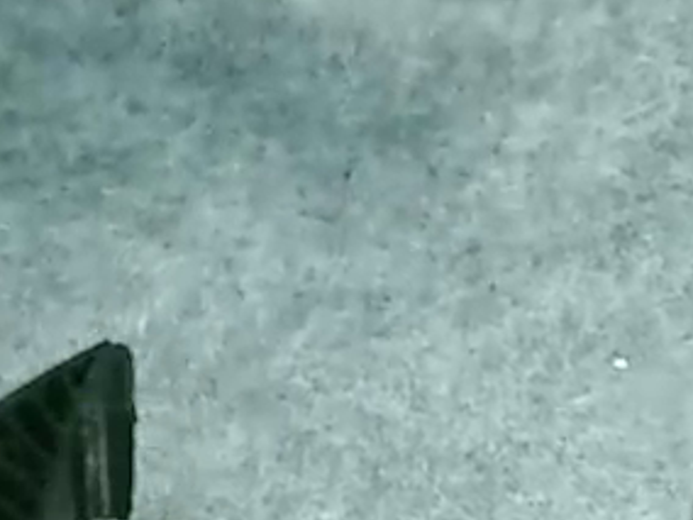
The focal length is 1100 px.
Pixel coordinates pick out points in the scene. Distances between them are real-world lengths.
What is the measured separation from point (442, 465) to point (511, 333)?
2.3 cm

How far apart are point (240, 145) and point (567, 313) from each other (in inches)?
2.16

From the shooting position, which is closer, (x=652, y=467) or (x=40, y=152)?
(x=40, y=152)

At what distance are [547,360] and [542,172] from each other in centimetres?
2.9

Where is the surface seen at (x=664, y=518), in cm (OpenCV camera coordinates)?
(4.8, 3.9, 18.0)

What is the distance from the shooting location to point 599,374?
0.172 meters

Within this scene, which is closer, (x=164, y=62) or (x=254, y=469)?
(x=164, y=62)

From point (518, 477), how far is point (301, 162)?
60 mm

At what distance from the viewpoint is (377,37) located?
0.496 feet

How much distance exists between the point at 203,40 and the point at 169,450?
0.062 m

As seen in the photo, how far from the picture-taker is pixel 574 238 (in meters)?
0.164

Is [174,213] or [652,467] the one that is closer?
[174,213]

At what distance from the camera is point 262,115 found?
152 millimetres

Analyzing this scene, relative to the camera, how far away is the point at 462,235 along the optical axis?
162 millimetres

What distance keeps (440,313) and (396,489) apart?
0.094ft

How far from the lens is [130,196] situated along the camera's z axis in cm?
15.3

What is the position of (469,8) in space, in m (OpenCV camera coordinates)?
(0.017, -0.034, 0.151)

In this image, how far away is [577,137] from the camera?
159mm

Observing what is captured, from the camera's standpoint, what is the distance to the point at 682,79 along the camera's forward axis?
0.520 ft

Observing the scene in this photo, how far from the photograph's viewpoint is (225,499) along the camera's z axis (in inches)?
6.66

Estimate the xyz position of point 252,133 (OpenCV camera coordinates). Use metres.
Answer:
(-0.013, -0.018, 0.153)
